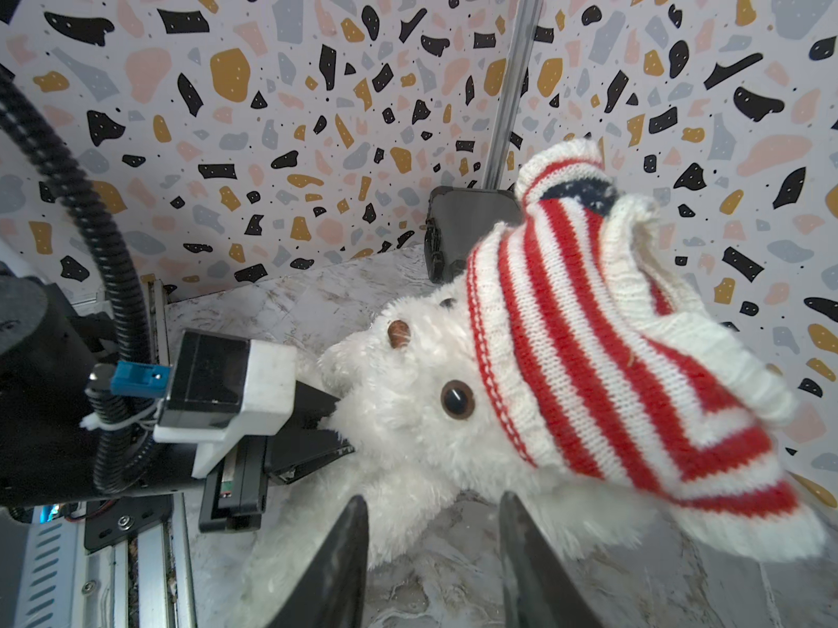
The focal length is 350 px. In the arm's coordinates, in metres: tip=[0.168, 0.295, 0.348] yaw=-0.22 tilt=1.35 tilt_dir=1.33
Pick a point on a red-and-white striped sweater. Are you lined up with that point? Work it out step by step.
Red-and-white striped sweater: pixel (592, 349)
Going straight down, the gripper lands: below the image
Gap right in the image ≈ 0.054 m
Gap up in the image ≈ 0.045 m
Image right, in the arm's axes = (cos(yaw), sin(yaw)) = (cos(-0.22), sin(-0.22)) = (0.976, -0.218)
Image up, in the arm's axes = (-sin(yaw), cos(yaw)) = (0.218, 0.976)
Move = gap right × image right + gap up × image up = 0.054 × (0.976, -0.218) + 0.045 × (0.218, 0.976) = (0.063, 0.032) m
Goal = tip + move = (0.168, 0.295) + (0.063, 0.032) = (0.231, 0.327) m
Length of the move = √(0.063² + 0.032²) = 0.071 m
Lined up (within 0.02 m)? 0.071 ≥ 0.02, so no
